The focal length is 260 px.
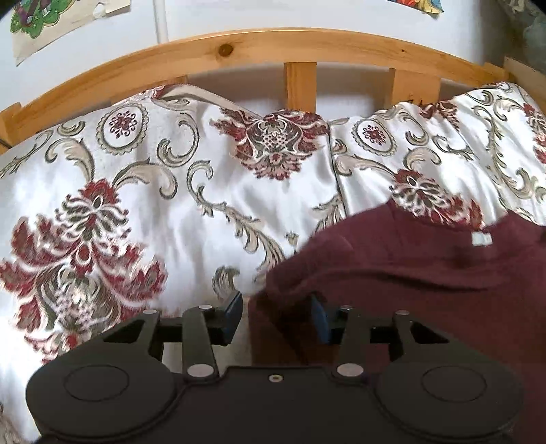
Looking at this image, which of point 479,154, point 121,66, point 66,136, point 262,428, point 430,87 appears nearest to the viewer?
point 262,428

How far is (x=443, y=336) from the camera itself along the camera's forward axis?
71mm

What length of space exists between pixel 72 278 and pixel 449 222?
1.166ft

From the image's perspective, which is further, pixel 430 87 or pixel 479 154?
pixel 430 87

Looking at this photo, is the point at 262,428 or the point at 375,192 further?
the point at 375,192

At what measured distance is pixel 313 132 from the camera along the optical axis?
0.328 metres

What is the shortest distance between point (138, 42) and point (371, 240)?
43.7 cm

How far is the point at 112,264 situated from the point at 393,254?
244mm

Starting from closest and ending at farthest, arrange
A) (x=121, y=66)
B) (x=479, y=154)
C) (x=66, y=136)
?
(x=66, y=136) < (x=121, y=66) < (x=479, y=154)

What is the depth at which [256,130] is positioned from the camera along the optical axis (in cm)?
32.2

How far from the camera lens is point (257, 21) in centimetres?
29.9

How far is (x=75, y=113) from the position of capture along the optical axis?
0.858ft

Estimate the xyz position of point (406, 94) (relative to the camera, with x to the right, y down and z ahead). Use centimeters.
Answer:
(23.4, -25.3, 36.4)

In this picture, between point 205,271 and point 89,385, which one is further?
point 205,271

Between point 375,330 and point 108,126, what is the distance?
31.3cm

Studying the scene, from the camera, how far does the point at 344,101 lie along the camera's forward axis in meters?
0.387

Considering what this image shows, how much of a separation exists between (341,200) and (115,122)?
27.3 cm

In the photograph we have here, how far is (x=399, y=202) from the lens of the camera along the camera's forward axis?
243 mm

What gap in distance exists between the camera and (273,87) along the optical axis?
34.7 centimetres

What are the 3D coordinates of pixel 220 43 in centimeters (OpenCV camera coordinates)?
(-7.4, -25.8, 26.7)

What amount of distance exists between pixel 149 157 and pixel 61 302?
17.7cm

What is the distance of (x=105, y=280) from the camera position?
176mm

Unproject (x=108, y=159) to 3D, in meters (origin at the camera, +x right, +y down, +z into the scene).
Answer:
(-0.176, -0.080, 0.219)
